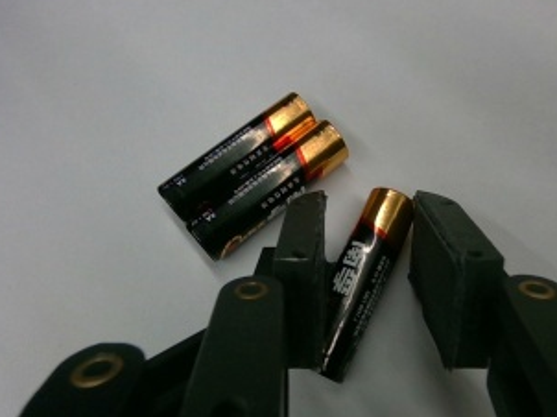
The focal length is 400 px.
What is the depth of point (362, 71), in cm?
13.9
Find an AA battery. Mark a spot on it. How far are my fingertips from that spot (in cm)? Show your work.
Where the fingertips would meet: pixel (368, 224), depth ~ 11.2 cm
AA battery: pixel (366, 262), depth ~ 10.5 cm
Forward = object depth - fingertip depth = 10.5 - 11.2 = -0.7 cm
Right of the fingertips ~ -0.1 cm
Down from the fingertips ~ 1.0 cm
Total distance = sqrt(forward**2 + right**2 + down**2) = sqrt((-0.7)**2 + (-0.1)**2 + 1.0**2) = 1.2 cm
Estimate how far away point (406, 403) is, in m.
0.10
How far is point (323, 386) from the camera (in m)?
0.10
